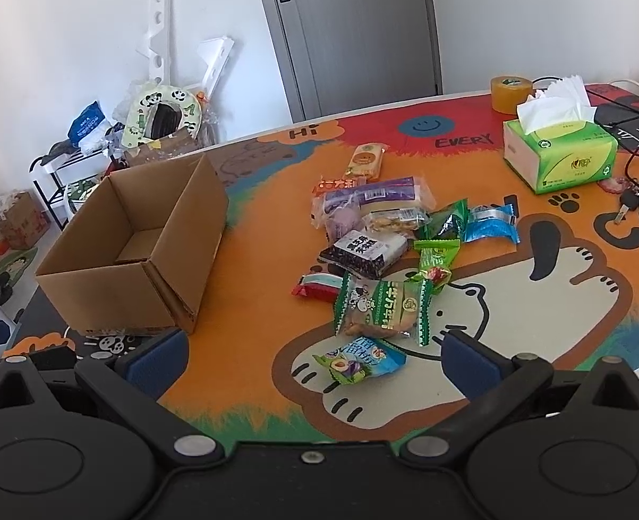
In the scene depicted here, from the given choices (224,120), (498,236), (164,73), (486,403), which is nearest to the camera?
(486,403)

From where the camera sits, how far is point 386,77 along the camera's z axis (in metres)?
1.945

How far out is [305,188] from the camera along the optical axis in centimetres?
53.1

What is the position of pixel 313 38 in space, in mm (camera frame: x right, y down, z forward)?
(-26, -1110, 1783)

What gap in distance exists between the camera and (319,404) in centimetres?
28.8

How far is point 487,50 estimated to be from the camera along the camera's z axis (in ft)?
4.303

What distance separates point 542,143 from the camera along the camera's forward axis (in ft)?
1.272

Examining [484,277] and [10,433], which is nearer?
[10,433]

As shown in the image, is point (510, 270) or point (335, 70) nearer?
point (510, 270)

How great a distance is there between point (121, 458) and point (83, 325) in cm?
37.9

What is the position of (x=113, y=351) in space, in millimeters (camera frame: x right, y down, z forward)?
(-212, 98, 365)

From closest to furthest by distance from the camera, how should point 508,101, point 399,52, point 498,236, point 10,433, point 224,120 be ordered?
point 10,433 < point 498,236 < point 508,101 < point 399,52 < point 224,120

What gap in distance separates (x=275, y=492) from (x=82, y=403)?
0.055m

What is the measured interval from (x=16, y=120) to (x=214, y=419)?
2543 mm

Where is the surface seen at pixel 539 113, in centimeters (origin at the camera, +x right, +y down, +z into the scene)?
(26.6, -17.2, 40.1)

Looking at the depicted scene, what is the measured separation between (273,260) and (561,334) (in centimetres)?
29.6

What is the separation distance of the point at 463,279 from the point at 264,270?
0.203m

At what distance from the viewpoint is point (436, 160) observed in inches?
20.39

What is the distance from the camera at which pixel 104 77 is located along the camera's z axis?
1767 millimetres

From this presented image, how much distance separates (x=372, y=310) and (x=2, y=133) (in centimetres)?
270.9

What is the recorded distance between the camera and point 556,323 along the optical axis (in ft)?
0.951

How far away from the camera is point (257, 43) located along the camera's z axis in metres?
1.770

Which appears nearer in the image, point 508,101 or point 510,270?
point 510,270
